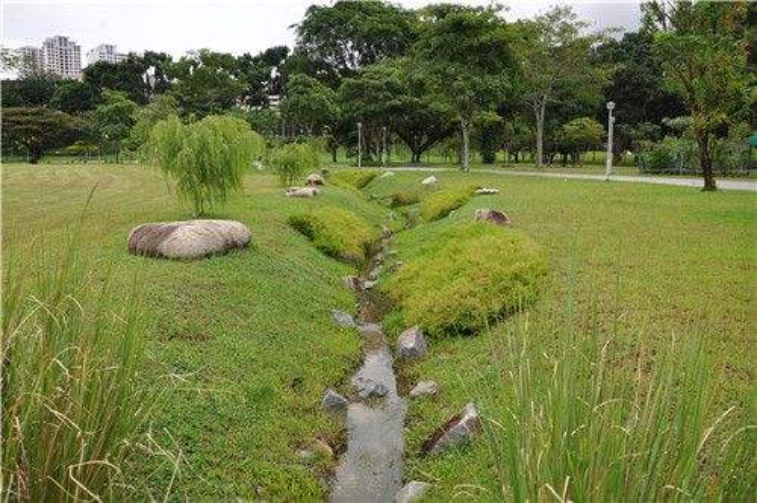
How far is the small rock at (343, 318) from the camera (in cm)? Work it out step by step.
Endpoints: (331, 315), (355, 322)
True span ≈ 34.8 cm
Span in pixels = √((355 − 331)² + (322 − 315)²) = 25 px
Focal length ≈ 650 px
Distance from the camera = focal length × true span ÷ span in pixels = 650 × 34.8 ÷ 25 = 904.8 cm
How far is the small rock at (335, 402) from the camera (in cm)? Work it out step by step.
Endpoints: (320, 401), (347, 401)
True span ≈ 27.3 cm
Span in pixels = 347 − 320 = 27 px
Distance from the camera = focal length × true span ÷ span in pixels = 650 × 27.3 ÷ 27 = 657.2 cm
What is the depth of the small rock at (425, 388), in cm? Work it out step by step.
Endpoints: (409, 392), (438, 388)
True span ≈ 31.0 cm
Span in pixels = √((438 − 409)² + (392 − 388)²) = 29 px
Distance from the camera = focal length × true span ÷ span in pixels = 650 × 31.0 ÷ 29 = 694.8 cm
